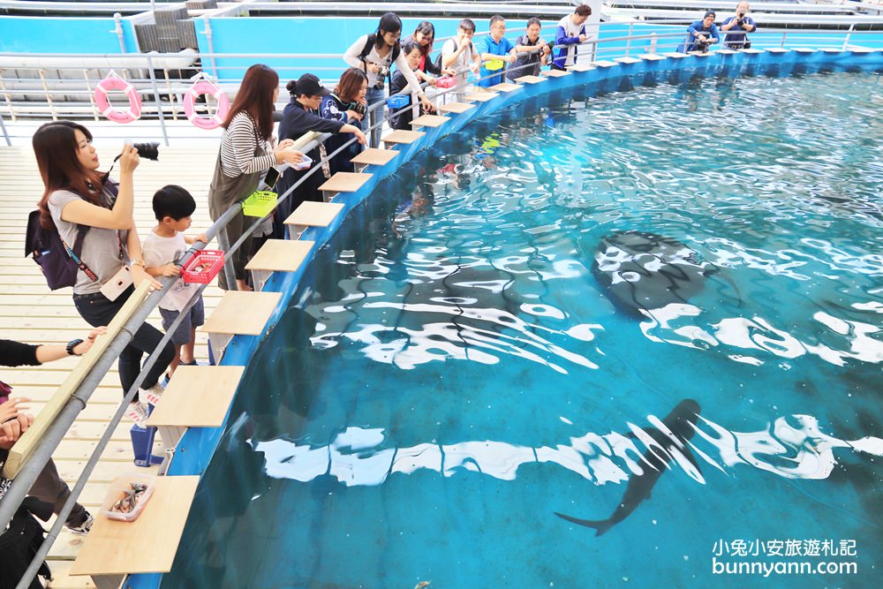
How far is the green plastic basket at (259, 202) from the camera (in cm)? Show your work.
Edge pixels: (241, 203), (277, 203)
Physical size ~ 27.5 cm
Apparent size = 277 - 241 = 36 px
Focal length ~ 530 px
Depth = focal length * physical size / apparent size = 530 * 27.5 / 36 = 404.9 cm
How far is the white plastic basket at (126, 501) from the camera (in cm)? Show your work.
Edge pixels: (138, 474), (119, 521)
Physical size ~ 23.2 cm
Apparent size = sqrt((138 - 119)**2 + (521 - 474)**2) = 51 px
Depth = focal length * physical size / apparent size = 530 * 23.2 / 51 = 241.1 cm
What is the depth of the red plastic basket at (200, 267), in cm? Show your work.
Edge pixels: (182, 266), (223, 266)
Physical size ~ 24.0 cm
Apparent size = 223 - 182 = 41 px
Depth = focal length * physical size / apparent size = 530 * 24.0 / 41 = 310.2 cm
